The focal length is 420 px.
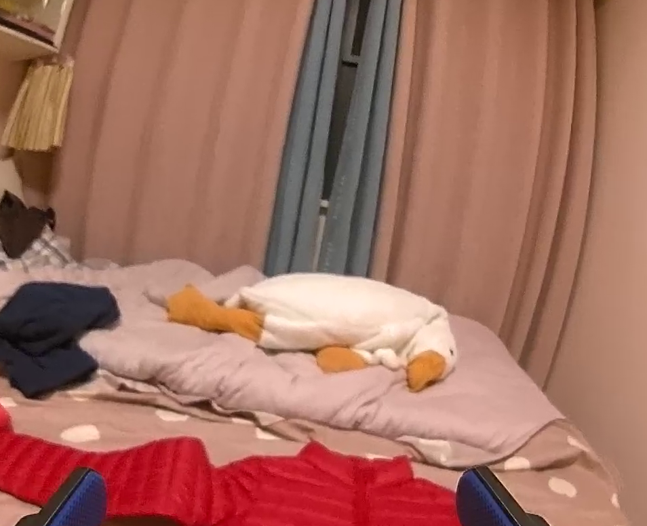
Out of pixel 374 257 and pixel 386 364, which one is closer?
pixel 386 364

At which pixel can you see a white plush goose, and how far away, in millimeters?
[348,319], 944 millimeters

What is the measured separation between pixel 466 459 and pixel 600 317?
1.014 m

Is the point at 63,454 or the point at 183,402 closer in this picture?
the point at 63,454

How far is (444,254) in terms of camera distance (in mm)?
1524

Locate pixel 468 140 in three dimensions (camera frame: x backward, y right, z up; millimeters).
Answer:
(-1476, 546, 480)

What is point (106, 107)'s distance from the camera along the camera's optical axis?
1.502m

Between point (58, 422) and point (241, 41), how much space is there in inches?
57.58

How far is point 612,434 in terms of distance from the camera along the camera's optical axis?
1.066 meters

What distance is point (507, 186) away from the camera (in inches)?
58.51

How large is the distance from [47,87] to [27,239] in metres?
0.677

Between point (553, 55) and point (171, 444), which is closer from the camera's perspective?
point (171, 444)

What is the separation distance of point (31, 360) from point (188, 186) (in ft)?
3.277

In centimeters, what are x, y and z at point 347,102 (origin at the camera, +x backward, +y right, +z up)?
(-155.0, 10.1, 62.7)

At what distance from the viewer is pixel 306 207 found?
5.009 feet

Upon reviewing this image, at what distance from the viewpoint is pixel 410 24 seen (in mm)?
1408

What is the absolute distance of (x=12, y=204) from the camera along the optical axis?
3.825 ft

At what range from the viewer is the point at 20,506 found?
36.5 centimetres

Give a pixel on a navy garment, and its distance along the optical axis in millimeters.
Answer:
(49, 332), 735 millimeters

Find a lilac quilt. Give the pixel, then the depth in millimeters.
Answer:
(287, 373), 776 millimeters
